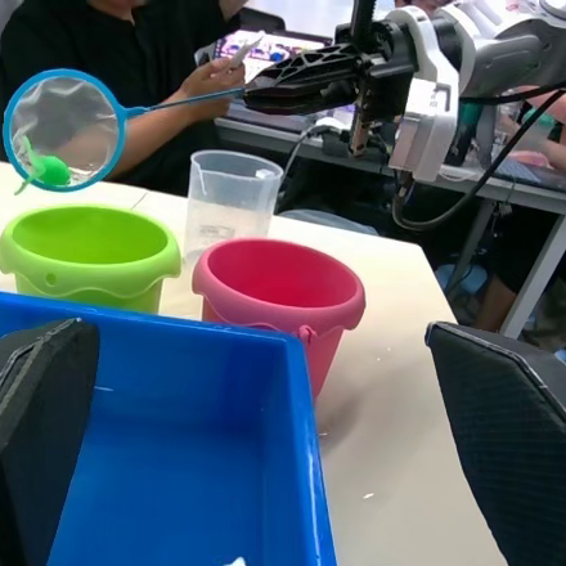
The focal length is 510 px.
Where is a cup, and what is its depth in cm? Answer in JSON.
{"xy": [234, 185], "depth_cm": 50.8}
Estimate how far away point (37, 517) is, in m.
0.069
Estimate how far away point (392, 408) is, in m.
0.391
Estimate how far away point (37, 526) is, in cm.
6.9
